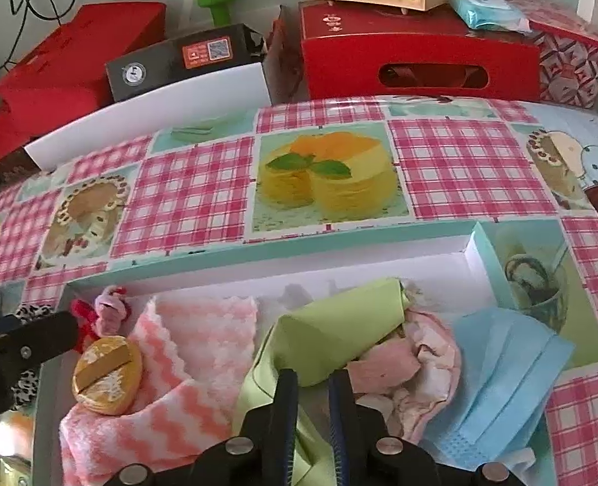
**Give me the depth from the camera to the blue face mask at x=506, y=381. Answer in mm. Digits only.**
123

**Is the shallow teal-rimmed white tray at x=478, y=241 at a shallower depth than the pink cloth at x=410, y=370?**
no

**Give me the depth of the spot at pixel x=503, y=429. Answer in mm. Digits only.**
111

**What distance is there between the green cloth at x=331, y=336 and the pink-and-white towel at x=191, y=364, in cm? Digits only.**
8.9

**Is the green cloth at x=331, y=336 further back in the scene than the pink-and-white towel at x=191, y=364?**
no

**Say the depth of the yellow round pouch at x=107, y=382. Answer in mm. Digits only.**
163

